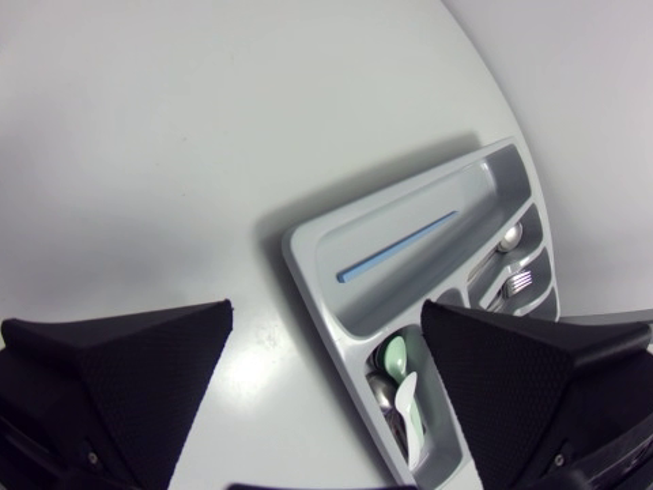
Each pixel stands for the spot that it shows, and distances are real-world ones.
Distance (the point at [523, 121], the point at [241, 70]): 24 inches
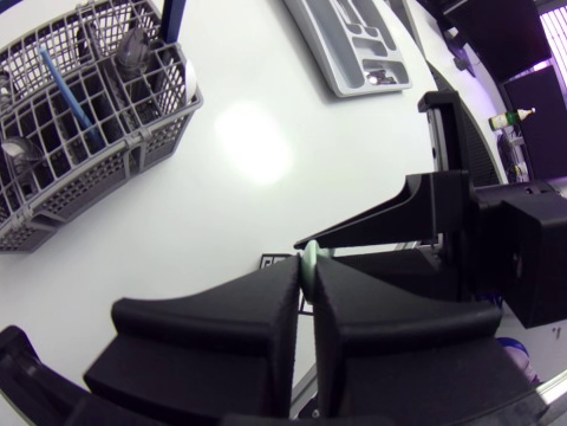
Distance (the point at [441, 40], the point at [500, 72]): 19 inches
